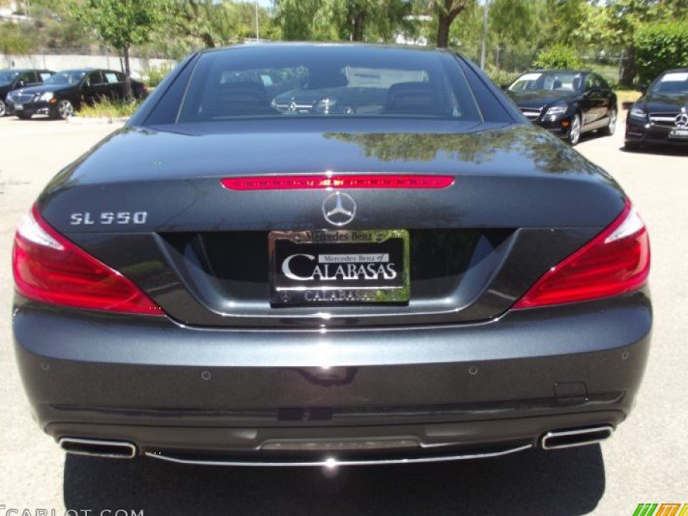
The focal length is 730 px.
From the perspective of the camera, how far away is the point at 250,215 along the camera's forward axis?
202cm

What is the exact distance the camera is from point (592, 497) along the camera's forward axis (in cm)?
270

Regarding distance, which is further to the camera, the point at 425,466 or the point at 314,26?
the point at 314,26

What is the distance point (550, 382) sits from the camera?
6.88 feet

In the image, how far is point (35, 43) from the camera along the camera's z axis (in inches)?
2421

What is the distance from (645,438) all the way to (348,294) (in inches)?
70.1

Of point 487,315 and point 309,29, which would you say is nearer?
point 487,315

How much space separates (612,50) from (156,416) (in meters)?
39.5

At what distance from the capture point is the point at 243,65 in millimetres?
3327

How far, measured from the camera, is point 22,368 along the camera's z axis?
2.15 meters

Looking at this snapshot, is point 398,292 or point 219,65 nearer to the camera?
point 398,292

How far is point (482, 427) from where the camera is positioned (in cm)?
212

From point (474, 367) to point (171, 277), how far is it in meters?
0.89

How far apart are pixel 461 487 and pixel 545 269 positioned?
1.07 meters

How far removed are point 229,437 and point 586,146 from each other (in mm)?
13799

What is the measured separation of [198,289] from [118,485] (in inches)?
43.9

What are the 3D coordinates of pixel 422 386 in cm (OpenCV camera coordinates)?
(22, 36, 204)

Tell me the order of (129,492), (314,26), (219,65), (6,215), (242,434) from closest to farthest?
(242,434), (129,492), (219,65), (6,215), (314,26)

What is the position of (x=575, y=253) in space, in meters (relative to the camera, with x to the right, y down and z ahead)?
(0.68, -0.01, 2.13)

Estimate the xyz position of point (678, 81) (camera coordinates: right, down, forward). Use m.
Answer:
(6.46, -3.40, 14.04)

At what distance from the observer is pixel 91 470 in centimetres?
285

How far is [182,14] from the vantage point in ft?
99.5

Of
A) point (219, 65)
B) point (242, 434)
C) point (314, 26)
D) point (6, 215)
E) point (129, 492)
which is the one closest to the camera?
point (242, 434)
